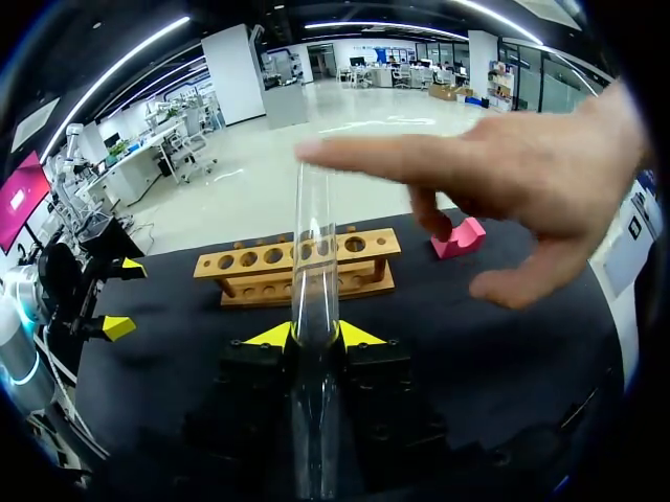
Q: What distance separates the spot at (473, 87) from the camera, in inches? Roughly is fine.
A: 142 inches
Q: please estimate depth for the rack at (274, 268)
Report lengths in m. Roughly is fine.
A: 0.22 meters
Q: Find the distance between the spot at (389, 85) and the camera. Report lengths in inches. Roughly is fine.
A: 188 inches
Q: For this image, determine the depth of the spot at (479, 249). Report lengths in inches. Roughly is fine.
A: 12 inches
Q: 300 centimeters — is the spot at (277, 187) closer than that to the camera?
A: Yes
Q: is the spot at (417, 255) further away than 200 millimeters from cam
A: Yes
